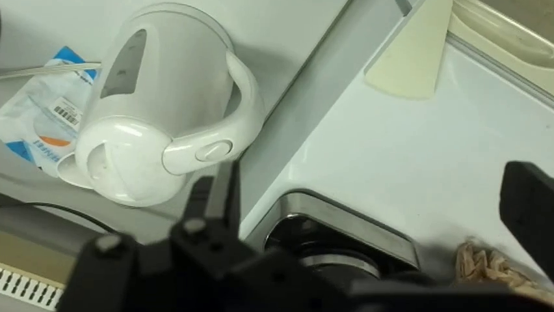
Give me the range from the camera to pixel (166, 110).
477 mm

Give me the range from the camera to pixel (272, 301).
87 mm

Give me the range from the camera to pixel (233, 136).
472 mm

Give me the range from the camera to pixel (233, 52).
645 mm

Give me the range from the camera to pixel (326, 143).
564 mm

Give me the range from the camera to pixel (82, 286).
95 mm

